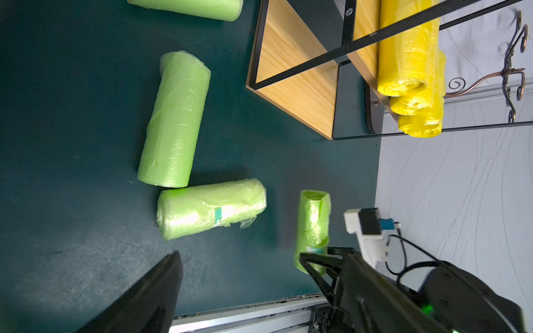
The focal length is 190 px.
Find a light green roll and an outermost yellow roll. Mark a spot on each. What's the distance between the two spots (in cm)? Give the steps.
Light green roll: pixel (315, 201), depth: about 29.9 cm
Outermost yellow roll: pixel (402, 61), depth: about 20.1 cm
Offset across the image: about 17.5 cm
Depth offset = 29.9 - 20.1 = 9.8 cm
Distance = sqrt(offset across the image^2 + depth offset^2) = sqrt(17.5^2 + 9.8^2) = 20.1 cm
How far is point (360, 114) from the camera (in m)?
0.631
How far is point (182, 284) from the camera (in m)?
0.244
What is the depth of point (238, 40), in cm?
30.3
